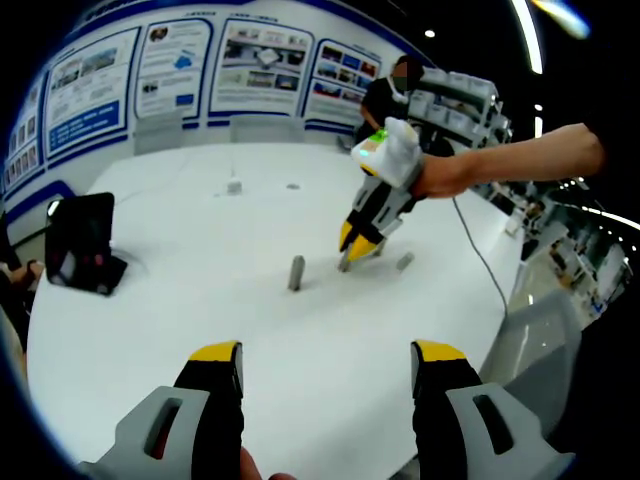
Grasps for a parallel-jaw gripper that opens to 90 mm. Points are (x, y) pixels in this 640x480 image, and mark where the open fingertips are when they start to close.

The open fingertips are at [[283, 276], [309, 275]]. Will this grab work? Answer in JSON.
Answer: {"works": true}

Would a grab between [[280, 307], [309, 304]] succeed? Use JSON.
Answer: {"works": false, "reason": "misses"}

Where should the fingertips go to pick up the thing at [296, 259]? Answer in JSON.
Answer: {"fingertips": [[275, 276], [316, 273]]}

